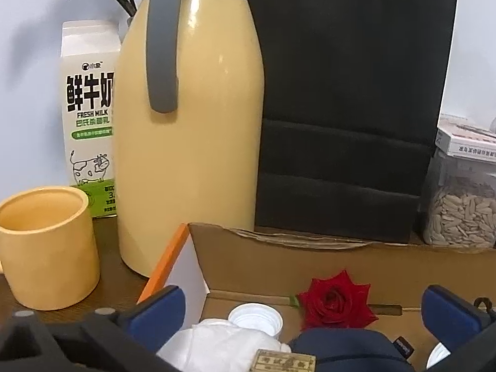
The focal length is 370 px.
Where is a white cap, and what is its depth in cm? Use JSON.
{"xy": [255, 317], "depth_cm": 26.8}
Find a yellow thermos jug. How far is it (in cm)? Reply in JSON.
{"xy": [188, 112], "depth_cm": 26.4}
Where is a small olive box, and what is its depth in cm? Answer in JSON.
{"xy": [282, 369], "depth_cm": 17.0}
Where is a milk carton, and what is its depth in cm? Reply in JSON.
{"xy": [90, 112], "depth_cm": 35.3}
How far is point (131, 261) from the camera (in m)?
0.319
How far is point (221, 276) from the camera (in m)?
0.299
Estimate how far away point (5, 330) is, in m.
0.067
